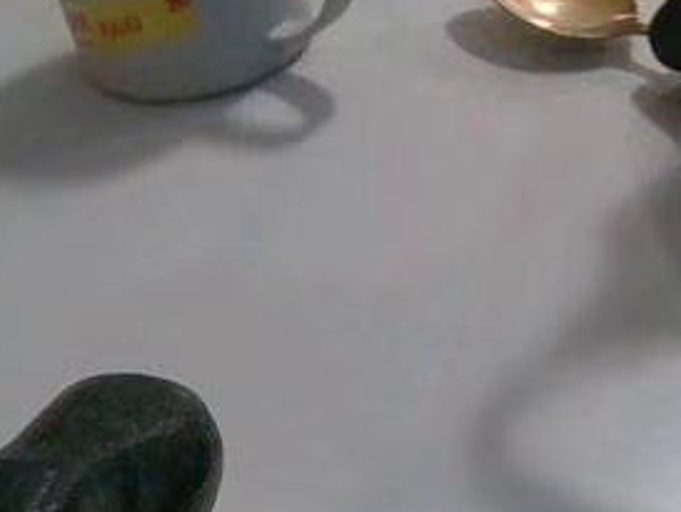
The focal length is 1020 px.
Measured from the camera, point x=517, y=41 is 30 centimetres away.
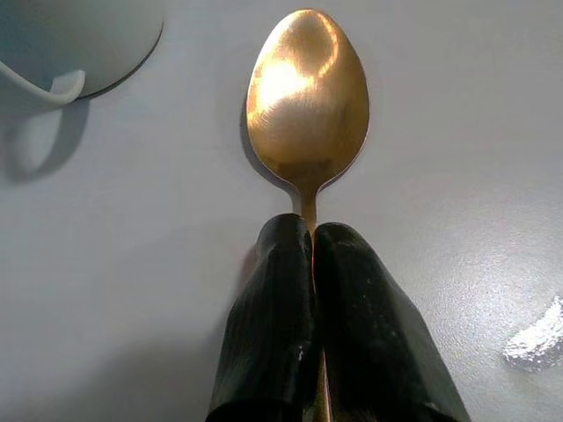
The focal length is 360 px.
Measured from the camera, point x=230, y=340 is 6 centimetres away.
